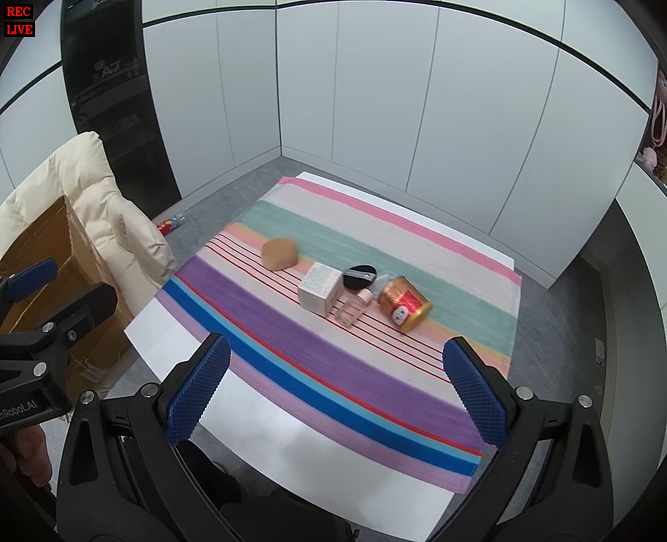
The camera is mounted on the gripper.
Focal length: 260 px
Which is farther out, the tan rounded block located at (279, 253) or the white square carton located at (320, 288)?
tan rounded block

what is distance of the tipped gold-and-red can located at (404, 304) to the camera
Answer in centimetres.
32.7

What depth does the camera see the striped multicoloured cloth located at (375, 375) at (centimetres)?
31.0

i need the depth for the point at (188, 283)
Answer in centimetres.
38.9

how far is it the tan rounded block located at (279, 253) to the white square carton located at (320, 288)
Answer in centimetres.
11.8

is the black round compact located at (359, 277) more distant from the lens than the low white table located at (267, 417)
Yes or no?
yes

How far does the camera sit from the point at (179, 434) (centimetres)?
5.7

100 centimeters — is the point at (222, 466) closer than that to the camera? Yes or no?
yes

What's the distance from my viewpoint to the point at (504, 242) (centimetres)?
102.5

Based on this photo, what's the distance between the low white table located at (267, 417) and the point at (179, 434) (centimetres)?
25.3

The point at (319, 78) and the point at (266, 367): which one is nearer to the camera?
point at (266, 367)

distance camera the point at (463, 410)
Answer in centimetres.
27.3

